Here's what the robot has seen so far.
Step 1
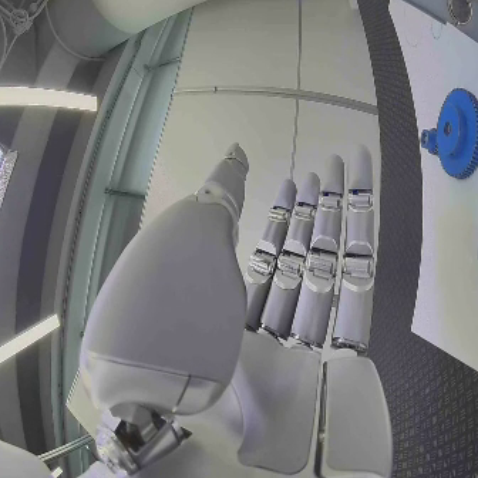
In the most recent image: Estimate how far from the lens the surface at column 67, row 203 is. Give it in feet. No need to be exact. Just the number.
4
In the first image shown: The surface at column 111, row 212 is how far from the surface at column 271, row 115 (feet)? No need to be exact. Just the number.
5
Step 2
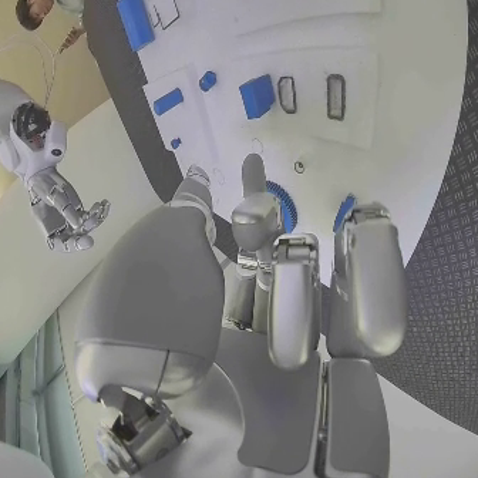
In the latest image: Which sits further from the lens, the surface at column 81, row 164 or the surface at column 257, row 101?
surface at column 81, row 164
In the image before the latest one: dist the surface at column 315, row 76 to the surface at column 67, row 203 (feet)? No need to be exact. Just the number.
6
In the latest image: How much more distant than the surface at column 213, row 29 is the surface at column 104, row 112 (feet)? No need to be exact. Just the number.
3
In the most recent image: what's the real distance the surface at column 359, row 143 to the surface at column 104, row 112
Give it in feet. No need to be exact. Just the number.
5
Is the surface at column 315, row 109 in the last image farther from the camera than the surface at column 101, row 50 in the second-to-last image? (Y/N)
N.
